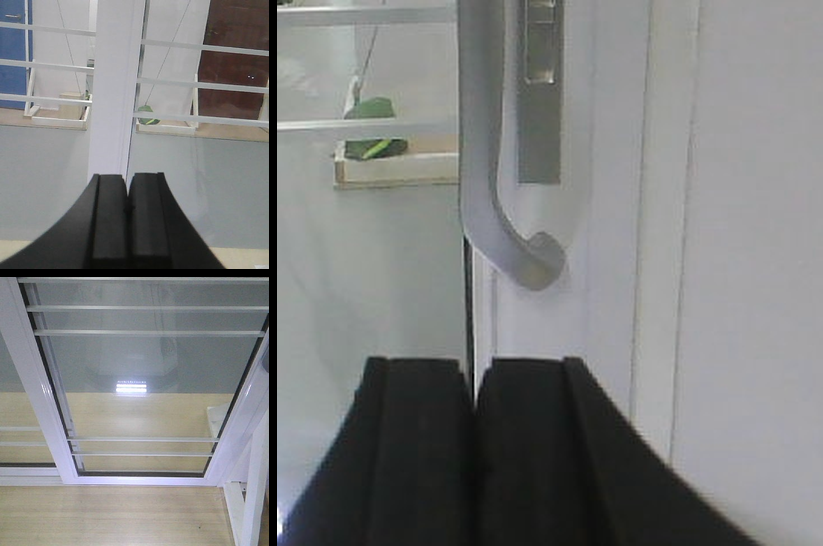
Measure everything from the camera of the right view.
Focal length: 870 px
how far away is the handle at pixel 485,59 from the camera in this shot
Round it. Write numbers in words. eighteen inches
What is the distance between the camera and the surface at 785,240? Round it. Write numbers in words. twenty-three inches
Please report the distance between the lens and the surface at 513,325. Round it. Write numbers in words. twenty-two inches
